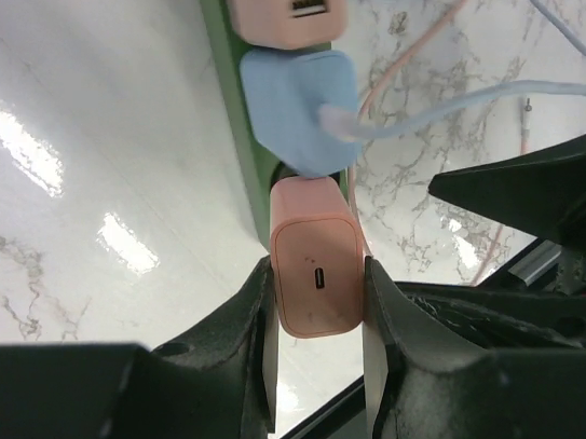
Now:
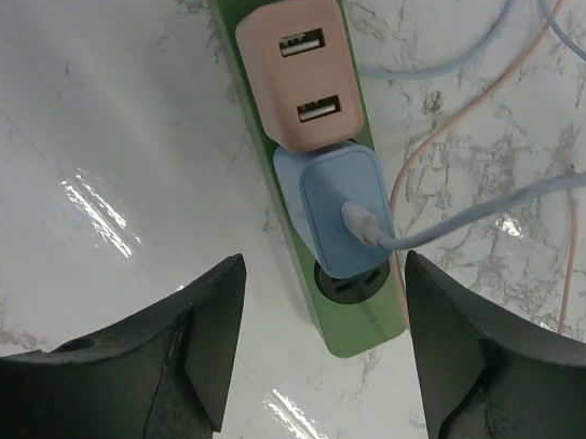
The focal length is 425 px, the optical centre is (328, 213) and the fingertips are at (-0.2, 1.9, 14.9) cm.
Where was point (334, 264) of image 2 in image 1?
[306, 162]
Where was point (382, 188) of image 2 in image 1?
[355, 96]
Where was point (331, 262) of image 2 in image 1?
[304, 160]
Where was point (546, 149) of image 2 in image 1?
[494, 78]
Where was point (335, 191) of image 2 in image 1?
[314, 92]
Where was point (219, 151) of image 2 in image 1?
[178, 62]
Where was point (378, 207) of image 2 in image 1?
[352, 111]
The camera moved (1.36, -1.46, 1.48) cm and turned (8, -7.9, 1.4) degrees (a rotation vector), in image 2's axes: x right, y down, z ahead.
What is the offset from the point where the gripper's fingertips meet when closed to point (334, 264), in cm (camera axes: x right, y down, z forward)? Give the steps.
In image 1: (306, 162)
Lens distortion: small
With the camera's turn undone = (306, 162) rotated by (-8, 7.9, -1.4) degrees = (364, 221)
Disparity in y = 221 - 264 = -43 px
Pixels from centre = 221 - 213 = 8 px
Depth = (focal length * move down - pixels from centre * move ahead) / disparity = (425 * (-1.46) - 8 * 1.48) / (-43) = (-620.5 - 11.84) / (-43) = -632.34 / (-43) = 14.7 cm
Right of the camera = (x - centre x) * depth / focal length = (334 - 328) * 14.7 / 425 = 0.2 cm
Down from the camera = (y - centre y) * depth / focal length = (264 - 213) * 14.7 / 425 = 1.8 cm
From the fingertips = (right, down, depth) - fingertips = (0.2, 1.8, 14.7) - (-0.2, 1.9, 14.9) = (0.4, -0.1, -0.2) cm
Would closing now pinch that exact spot? yes
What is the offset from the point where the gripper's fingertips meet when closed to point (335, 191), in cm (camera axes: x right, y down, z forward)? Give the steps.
In image 1: (314, 92)
Lens distortion: small
With the camera's turn undone = (314, 92) rotated by (-8, 7.9, -1.4) degrees = (370, 153)
Disparity in y = 153 - 191 = -38 px
Pixels from centre = 153 - 213 = -60 px
Depth = (focal length * move down - pixels from centre * move ahead) / disparity = (425 * (-1.46) - (-60) * 1.48) / (-38) = (-620.5 - (-88.8)) / (-38) = -531.7 / (-38) = 14.0 cm
Right of the camera = (x - centre x) * depth / focal length = (335 - 328) * 14.0 / 425 = 0.2 cm
Down from the camera = (y - centre y) * depth / focal length = (191 - 213) * 14.0 / 425 = -0.7 cm
From the fingertips = (right, down, depth) - fingertips = (0.2, -0.7, 14.0) - (-0.2, 1.9, 14.9) = (0.4, -2.6, -0.9) cm
Would closing now pinch that exact spot? no
